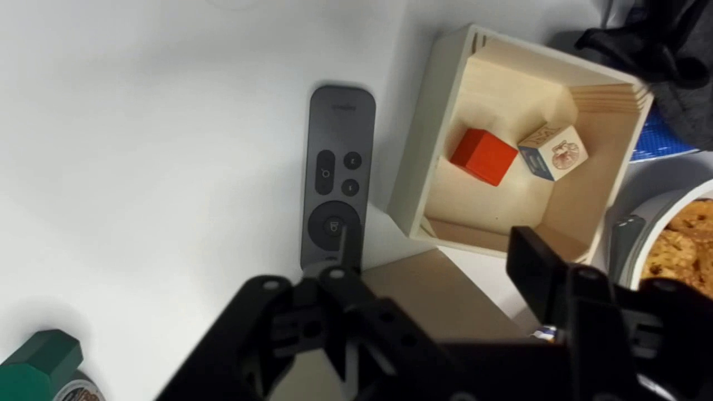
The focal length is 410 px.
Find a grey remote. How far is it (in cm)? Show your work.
Location: (342, 106)
Opposite edges: (331, 259), (344, 87)
Size in pixels = sqrt((344 - 331)^2 + (259 - 87)^2) = 172 px
Real size ≈ 12.6 cm
Depth = focal length * real size / size in pixels = 410 * 12.6 / 172 = 30.0 cm
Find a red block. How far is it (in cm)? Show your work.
Location: (483, 156)
Opposite edges: (461, 141), (507, 169)
Size in pixels = sqrt((507 - 461)^2 + (169 - 141)^2) = 54 px
Real size ≈ 3.9 cm
Depth = focal length * real size / size in pixels = 410 * 3.9 / 54 = 29.6 cm
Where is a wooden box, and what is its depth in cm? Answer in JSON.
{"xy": [503, 85], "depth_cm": 30.4}
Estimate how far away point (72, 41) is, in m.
0.253
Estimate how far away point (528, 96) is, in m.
0.309
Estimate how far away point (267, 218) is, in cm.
30.0
